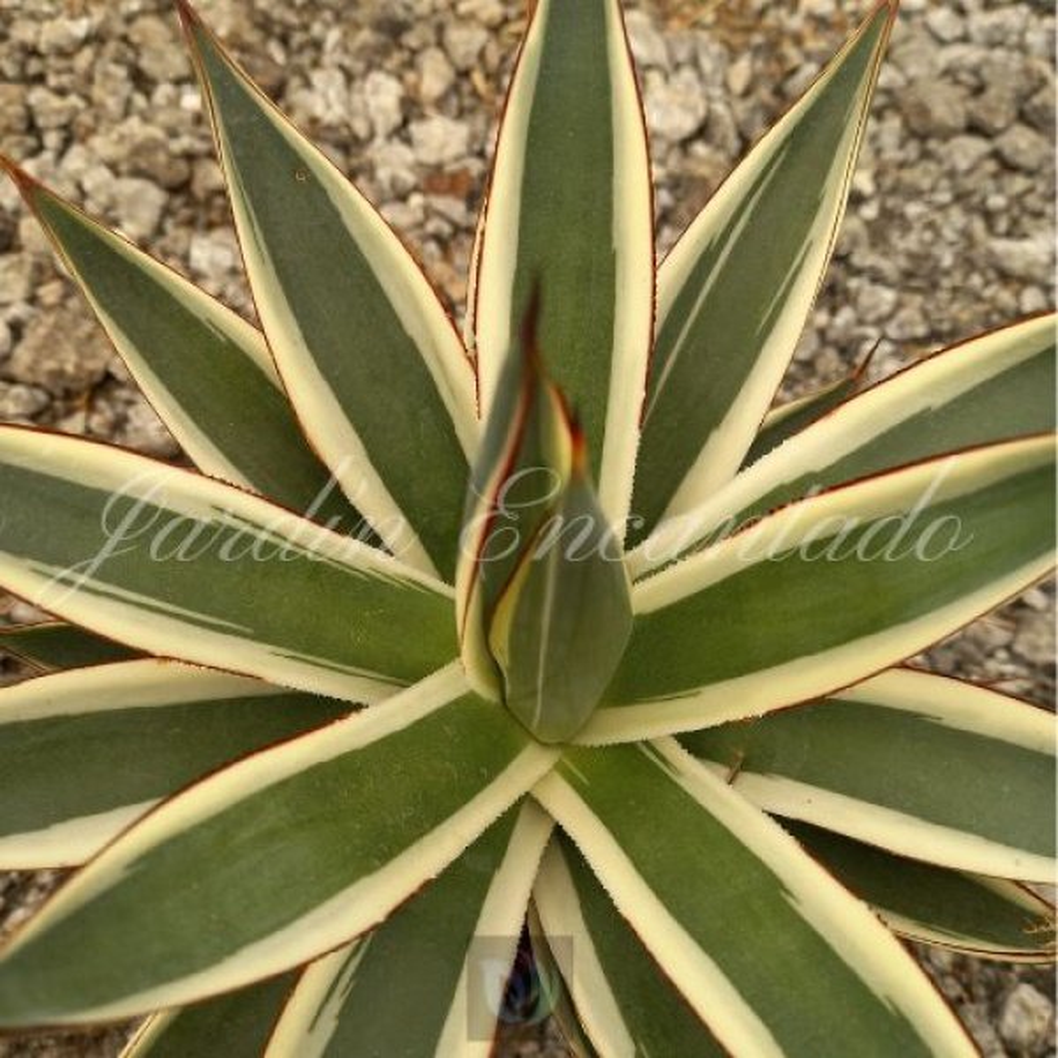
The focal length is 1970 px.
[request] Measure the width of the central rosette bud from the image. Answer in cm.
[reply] 4
